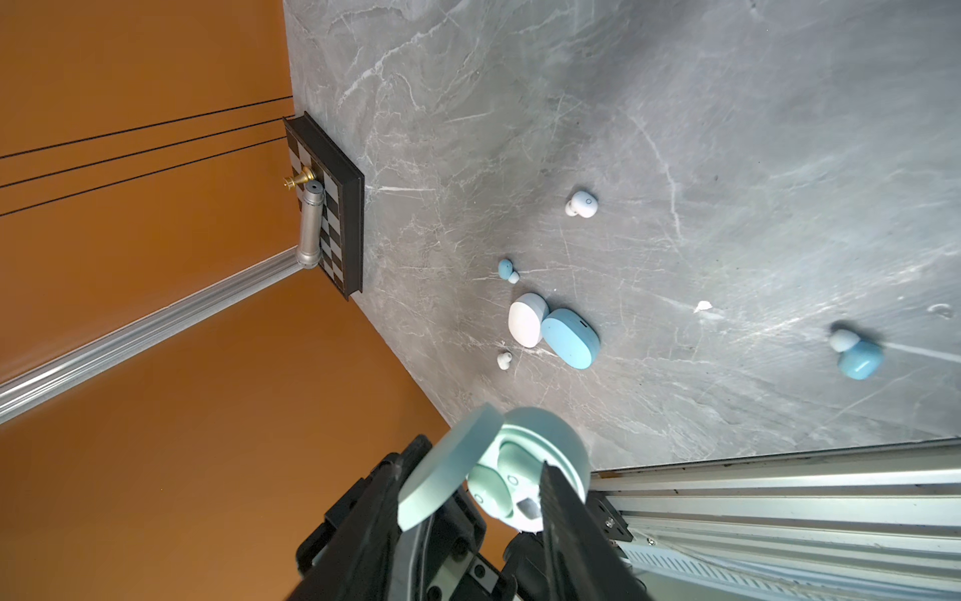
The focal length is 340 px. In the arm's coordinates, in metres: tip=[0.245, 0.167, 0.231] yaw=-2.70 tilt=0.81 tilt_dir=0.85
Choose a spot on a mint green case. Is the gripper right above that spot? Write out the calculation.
Mint green case: at (566, 442)
Going straight down, the gripper lands at: (499, 453)
Gap right in the picture ≈ 0.012 m
Gap up in the picture ≈ -0.011 m (measured parallel to the ground, though from here the point appears above the landing spot)
Picture right, in the arm's axes = (cos(yaw), sin(yaw)) = (cos(-2.70), sin(-2.70)) = (-0.904, -0.427)
Picture up, in the arm's axes = (-sin(yaw), cos(yaw)) = (0.427, -0.904)
Move = gap right * picture right + gap up * picture up = 0.012 * (-0.904, -0.427) + (-0.011) * (0.427, -0.904) = (-0.016, 0.005) m
New position = tip + move = (0.245, 0.167) + (-0.016, 0.005) = (0.229, 0.172) m
Length of the move = sqrt((-0.016)^2 + 0.005^2) = 0.017 m
Lined up (within 0.02 m)? 0.017 < 0.02, so yes
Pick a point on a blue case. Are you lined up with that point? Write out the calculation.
Blue case: at (570, 337)
Going straight down, the gripper lands at: (499, 453)
Gap right in the picture ≈ -0.054 m (measured parallel to the ground, though from here the point appears right of the landing spot)
Gap up in the picture ≈ -0.149 m (measured parallel to the ground, though from here the point appears above the landing spot)
Picture right, in the arm's axes = (cos(yaw), sin(yaw)) = (cos(-2.70), sin(-2.70)) = (-0.904, -0.427)
Picture up, in the arm's axes = (-sin(yaw), cos(yaw)) = (0.427, -0.904)
Move = gap right * picture right + gap up * picture up = -0.054 * (-0.904, -0.427) + (-0.149) * (0.427, -0.904) = (-0.015, 0.158) m
New position = tip + move = (0.245, 0.167) + (-0.015, 0.158) = (0.230, 0.325) m
Length of the move = sqrt((-0.015)^2 + 0.158^2) = 0.159 m
Lined up (within 0.02 m)? 0.159 >= 0.02, so no
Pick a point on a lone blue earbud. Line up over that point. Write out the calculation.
Lone blue earbud: at (858, 356)
Going straight down, the gripper lands at: (499, 453)
Gap right in the picture ≈ 0.101 m
Gap up in the picture ≈ -0.052 m (measured parallel to the ground, though from here the point appears above the landing spot)
Picture right, in the arm's axes = (cos(yaw), sin(yaw)) = (cos(-2.70), sin(-2.70)) = (-0.904, -0.427)
Picture up, in the arm's axes = (-sin(yaw), cos(yaw)) = (0.427, -0.904)
Move = gap right * picture right + gap up * picture up = 0.101 * (-0.904, -0.427) + (-0.052) * (0.427, -0.904) = (-0.114, 0.004) m
New position = tip + move = (0.245, 0.167) + (-0.114, 0.004) = (0.131, 0.171) m
Length of the move = sqrt((-0.114)^2 + 0.004^2) = 0.114 m
Lined up before moving (within 0.02 m)? 0.114 >= 0.02, so no
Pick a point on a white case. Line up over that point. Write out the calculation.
White case: at (527, 325)
Going straight down, the gripper lands at: (499, 453)
Gap right in the picture ≈ -0.101 m (measured parallel to the ground, though from here the point appears right of the landing spot)
Gap up in the picture ≈ -0.168 m (measured parallel to the ground, though from here the point appears above the landing spot)
Picture right, in the arm's axes = (cos(yaw), sin(yaw)) = (cos(-2.70), sin(-2.70)) = (-0.904, -0.427)
Picture up, in the arm's axes = (-sin(yaw), cos(yaw)) = (0.427, -0.904)
Move = gap right * picture right + gap up * picture up = -0.101 * (-0.904, -0.427) + (-0.168) * (0.427, -0.904) = (0.020, 0.195) m
New position = tip + move = (0.245, 0.167) + (0.020, 0.195) = (0.265, 0.362) m
Length of the move = sqrt(0.020^2 + 0.195^2) = 0.196 m
Lined up before moving (within 0.02 m)? 0.196 >= 0.02, so no
